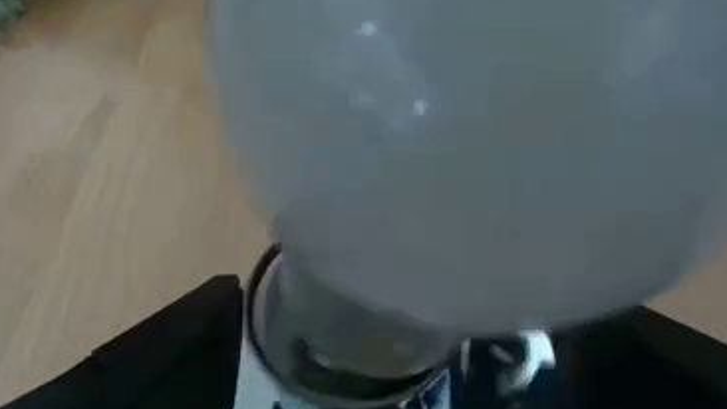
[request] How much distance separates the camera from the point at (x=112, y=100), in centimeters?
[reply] Depth: 27 centimeters.
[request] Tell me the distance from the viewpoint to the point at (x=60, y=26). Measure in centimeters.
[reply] The point at (x=60, y=26) sits about 31 centimeters away.
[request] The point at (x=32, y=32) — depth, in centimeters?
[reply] The depth is 30 centimeters.
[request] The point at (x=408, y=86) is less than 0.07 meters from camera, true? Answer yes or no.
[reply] yes
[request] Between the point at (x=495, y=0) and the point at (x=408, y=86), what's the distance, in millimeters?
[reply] Around 9 millimeters.
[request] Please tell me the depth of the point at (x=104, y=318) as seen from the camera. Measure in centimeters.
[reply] Estimated at 21 centimeters.
